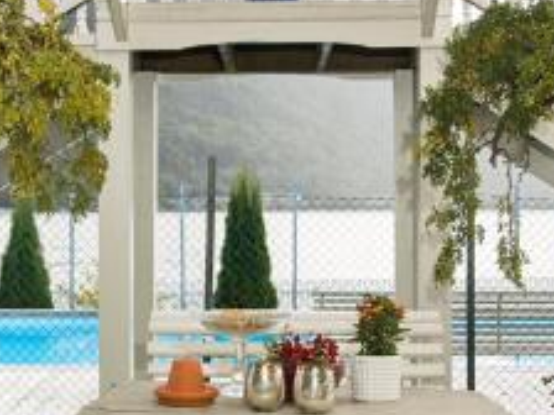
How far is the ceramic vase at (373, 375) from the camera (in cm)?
367.6
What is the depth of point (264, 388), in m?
3.477
